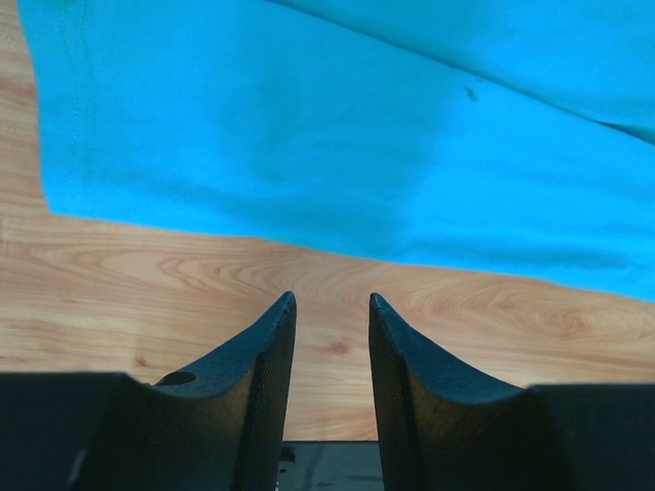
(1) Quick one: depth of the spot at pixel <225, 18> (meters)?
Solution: About 0.16 m from the camera.
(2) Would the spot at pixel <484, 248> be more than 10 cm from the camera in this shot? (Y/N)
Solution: Y
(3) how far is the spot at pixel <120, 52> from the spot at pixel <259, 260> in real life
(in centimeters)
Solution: Estimated: 12 cm.
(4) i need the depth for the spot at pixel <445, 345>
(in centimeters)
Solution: 31 cm.
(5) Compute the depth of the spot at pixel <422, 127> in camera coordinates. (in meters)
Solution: Estimated at 0.20 m.
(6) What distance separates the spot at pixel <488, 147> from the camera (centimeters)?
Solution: The spot at pixel <488, 147> sits about 21 cm away.
